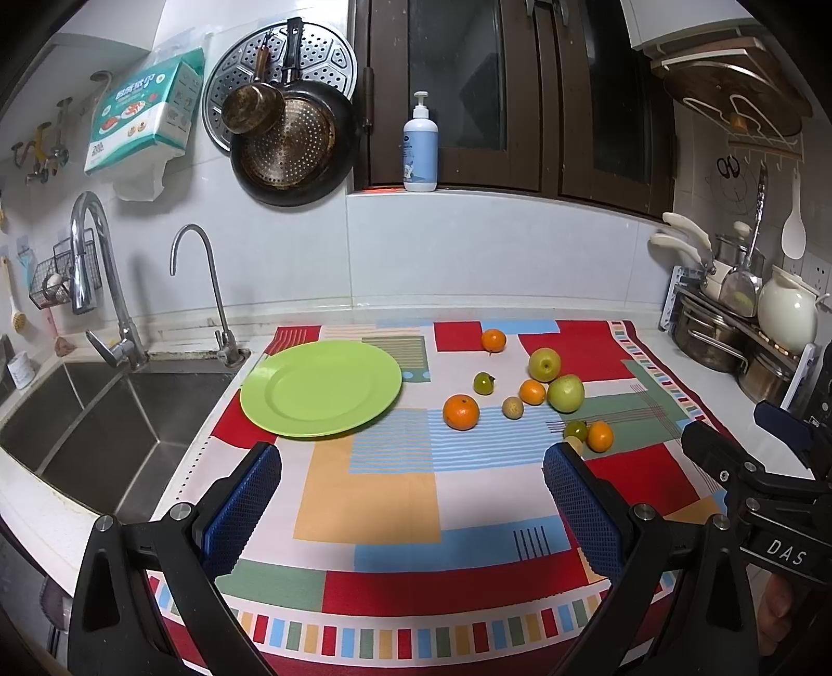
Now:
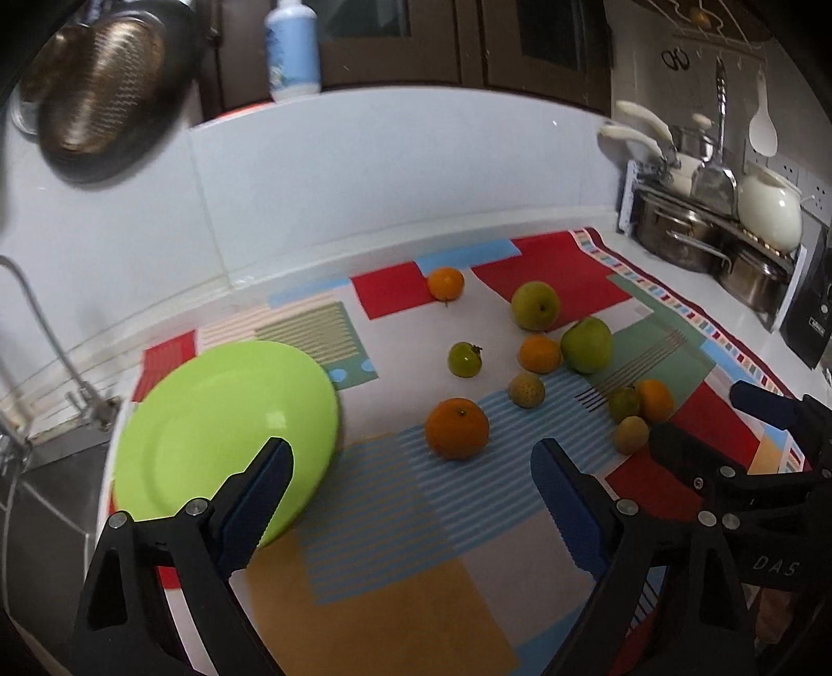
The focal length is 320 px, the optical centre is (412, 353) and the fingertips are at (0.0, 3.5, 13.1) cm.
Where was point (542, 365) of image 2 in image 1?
[532, 399]
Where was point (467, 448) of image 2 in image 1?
[461, 423]
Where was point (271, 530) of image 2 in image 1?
[337, 429]
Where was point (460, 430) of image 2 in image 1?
[460, 409]
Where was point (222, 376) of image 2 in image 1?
[333, 356]
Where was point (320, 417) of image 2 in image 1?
[389, 389]
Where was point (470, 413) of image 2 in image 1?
[469, 403]
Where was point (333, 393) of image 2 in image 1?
[401, 382]
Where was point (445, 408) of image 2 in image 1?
[455, 398]
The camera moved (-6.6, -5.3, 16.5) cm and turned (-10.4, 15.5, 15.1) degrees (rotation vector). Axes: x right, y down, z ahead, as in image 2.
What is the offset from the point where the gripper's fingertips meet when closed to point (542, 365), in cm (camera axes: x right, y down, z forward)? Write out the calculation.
Same point in image 1: (532, 399)
Lens distortion: small
Corrected for the turn = (532, 399) rotated by (10.4, -15.5, -15.1) degrees = (441, 320)
Shift in x = 441 − 542 = -101 px
Pixels from centre = 441 − 412 = 29 px
Depth = (focal length × move right − pixels from centre × move ahead) / shift = (320 × (-6.6) − 29 × 16.5) / (-101) = (-2112 − 478.5) / (-101) = -2590.5 / (-101) = 25.6 cm
Right of the camera ≈ 11.1 cm
Down from the camera ≈ 1.1 cm
Offset = (right, down, depth) − fingertips = (11.1, 1.1, 25.6) − (0.0, 3.5, 13.1) = (11.1, -2.4, 12.5) cm
Between the fingers? no
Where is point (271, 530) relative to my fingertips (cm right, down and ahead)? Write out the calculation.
Same point in image 1: (337, 429)
Lens distortion: too large to triangulate
Depth ≈ 15.6 cm
Right of the camera ≈ -8.4 cm
Down from the camera ≈ 10.5 cm
Offset = (right, down, depth) − fingertips = (-8.4, 10.5, 15.6) − (0.0, 3.5, 13.1) = (-8.4, 7.0, 2.5) cm
Between the fingers? no
